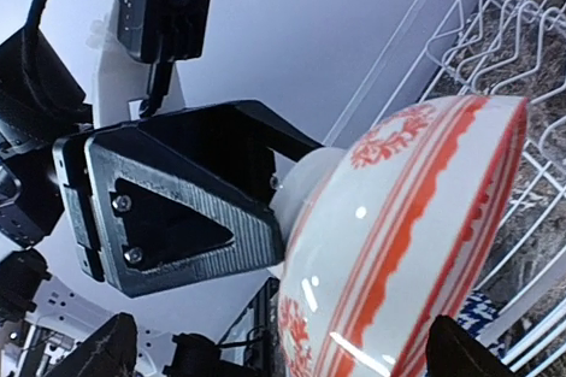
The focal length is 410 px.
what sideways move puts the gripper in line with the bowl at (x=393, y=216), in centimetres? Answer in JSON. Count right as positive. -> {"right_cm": 2.0}
